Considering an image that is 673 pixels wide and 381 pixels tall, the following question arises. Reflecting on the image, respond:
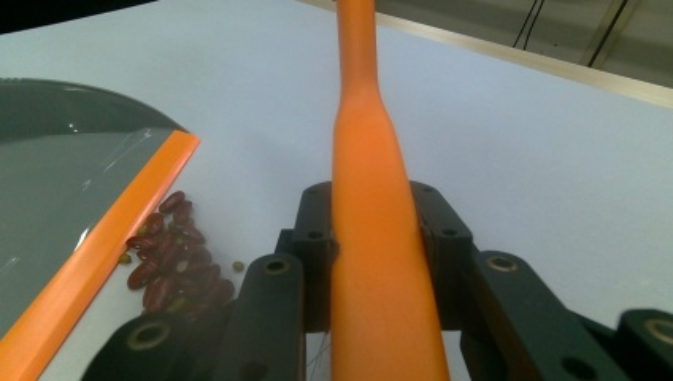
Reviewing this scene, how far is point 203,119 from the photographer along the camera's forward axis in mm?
240

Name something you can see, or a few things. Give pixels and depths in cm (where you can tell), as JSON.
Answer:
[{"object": "orange lip", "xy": [96, 254], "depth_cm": 15.5}, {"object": "orange brush handle", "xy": [373, 197]}]

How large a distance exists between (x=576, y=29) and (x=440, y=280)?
1.42 metres

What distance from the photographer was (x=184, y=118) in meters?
0.24

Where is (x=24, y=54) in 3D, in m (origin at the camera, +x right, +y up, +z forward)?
(-0.284, 0.125, 0.313)

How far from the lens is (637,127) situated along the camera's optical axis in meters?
0.24

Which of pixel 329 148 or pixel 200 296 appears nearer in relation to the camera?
pixel 200 296

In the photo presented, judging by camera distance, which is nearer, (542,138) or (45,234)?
(45,234)

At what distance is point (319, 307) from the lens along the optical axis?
0.258ft

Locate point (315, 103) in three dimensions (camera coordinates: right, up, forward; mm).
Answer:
(-15, 65, 258)

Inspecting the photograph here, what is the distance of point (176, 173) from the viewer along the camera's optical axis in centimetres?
19.8

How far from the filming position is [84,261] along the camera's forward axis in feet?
0.50

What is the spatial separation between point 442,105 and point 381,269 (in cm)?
21.4

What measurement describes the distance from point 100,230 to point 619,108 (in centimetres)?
35.7

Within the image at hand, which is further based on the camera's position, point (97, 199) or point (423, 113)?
point (423, 113)

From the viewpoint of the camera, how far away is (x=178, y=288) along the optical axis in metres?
0.14

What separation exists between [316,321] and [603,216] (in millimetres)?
179

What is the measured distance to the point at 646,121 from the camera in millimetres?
251
